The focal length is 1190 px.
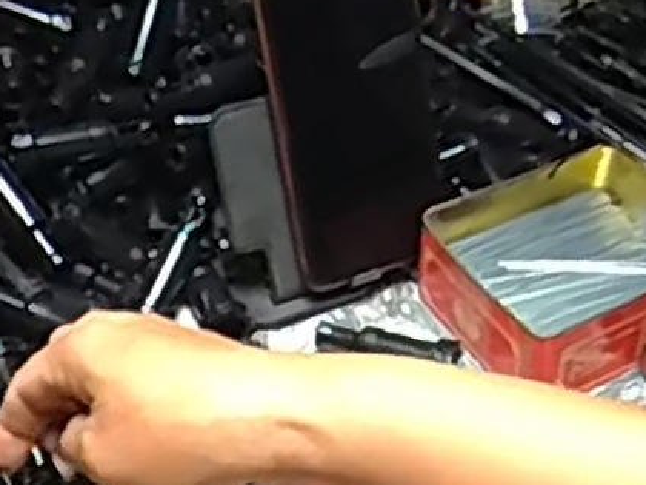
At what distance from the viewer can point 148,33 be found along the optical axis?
1.987ft

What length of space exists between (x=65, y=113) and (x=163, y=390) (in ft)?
0.75

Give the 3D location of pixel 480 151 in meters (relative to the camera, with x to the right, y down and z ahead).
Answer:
(0.082, -0.047, 0.615)

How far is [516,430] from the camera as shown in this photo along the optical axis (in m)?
0.34

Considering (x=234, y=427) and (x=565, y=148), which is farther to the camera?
(x=565, y=148)

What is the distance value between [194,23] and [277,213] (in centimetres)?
12.5

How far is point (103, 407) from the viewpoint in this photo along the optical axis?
0.39m

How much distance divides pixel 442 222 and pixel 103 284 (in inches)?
6.51

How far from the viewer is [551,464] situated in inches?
13.18

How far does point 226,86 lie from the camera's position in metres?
0.58

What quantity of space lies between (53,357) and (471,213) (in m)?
0.23

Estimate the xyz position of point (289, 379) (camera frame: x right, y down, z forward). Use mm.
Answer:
(-10, 44, 378)

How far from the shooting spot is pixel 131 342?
399 millimetres

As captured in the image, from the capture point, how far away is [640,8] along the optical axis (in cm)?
66.3

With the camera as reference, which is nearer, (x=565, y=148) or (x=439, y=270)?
(x=439, y=270)

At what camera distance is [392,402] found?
14.23 inches

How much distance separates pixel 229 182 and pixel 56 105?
9.4 cm

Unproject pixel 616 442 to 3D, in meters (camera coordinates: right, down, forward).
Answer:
(0.084, 0.057, 0.333)

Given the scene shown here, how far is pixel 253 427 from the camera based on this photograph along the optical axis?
1.209ft

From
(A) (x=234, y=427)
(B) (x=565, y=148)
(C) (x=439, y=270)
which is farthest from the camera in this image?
(B) (x=565, y=148)

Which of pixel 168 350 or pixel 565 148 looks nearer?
pixel 168 350

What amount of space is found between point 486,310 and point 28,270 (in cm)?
21.3

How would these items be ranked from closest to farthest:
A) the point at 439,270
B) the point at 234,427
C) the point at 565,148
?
1. the point at 234,427
2. the point at 439,270
3. the point at 565,148
